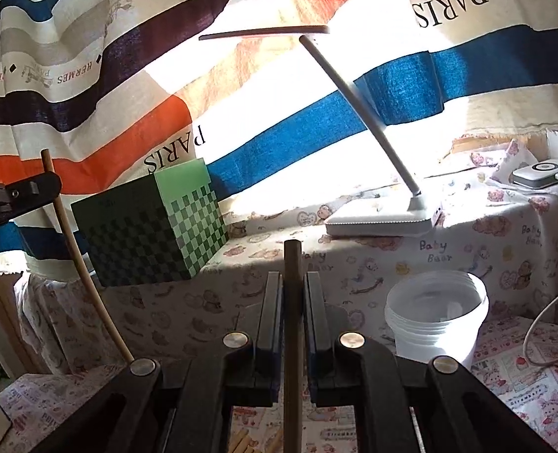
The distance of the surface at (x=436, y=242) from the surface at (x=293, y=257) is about 0.229 metres.
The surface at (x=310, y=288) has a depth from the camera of 0.109 metres.
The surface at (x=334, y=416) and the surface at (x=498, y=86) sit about 0.388 metres from each other.
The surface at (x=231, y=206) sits 0.461 metres from the camera.
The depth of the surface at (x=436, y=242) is 0.288 metres.
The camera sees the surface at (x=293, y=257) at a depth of 0.123 metres.
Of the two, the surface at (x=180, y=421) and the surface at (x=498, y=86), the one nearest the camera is the surface at (x=180, y=421).
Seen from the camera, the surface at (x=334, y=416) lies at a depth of 0.257 metres.
